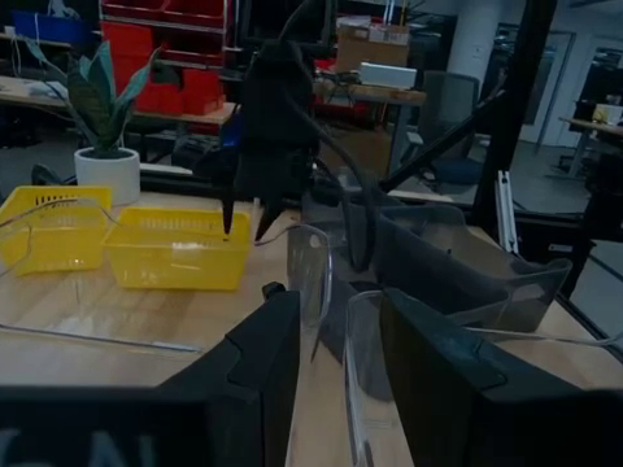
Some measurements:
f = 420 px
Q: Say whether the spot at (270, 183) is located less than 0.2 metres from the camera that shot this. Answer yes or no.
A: No.
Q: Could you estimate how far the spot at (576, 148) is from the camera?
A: Roughly 4.8 metres.
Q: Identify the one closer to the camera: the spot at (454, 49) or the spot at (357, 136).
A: The spot at (357, 136).
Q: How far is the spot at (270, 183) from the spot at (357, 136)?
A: Roughly 2.4 metres.
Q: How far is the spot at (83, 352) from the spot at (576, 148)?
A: Roughly 5.6 metres.
